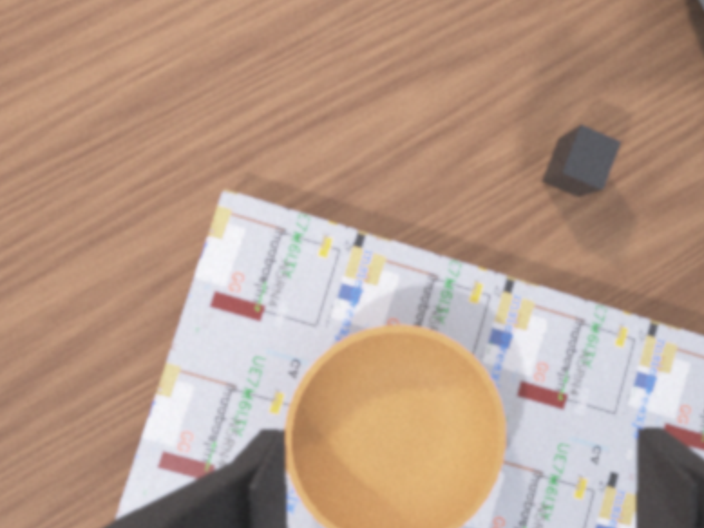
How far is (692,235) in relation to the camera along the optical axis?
300 millimetres

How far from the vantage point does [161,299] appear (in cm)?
29.5

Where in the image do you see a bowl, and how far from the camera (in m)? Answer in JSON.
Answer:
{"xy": [395, 438], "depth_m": 0.277}

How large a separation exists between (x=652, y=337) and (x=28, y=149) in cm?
29.4

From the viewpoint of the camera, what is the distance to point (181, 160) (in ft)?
0.969

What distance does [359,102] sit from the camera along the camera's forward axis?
29.7 centimetres

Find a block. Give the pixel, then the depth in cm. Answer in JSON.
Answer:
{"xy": [581, 161], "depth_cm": 26.9}

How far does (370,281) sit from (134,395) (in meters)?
0.116

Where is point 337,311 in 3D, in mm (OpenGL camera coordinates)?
(-6, -21, -280)

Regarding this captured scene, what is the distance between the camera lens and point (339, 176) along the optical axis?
0.973ft

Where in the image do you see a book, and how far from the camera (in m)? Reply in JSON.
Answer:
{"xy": [542, 377], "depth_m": 0.282}

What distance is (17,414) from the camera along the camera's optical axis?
294mm

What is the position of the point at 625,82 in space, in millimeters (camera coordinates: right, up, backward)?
(135, 90, -299)

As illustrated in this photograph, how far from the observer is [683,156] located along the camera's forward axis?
0.300 meters

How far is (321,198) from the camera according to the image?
29.6 centimetres
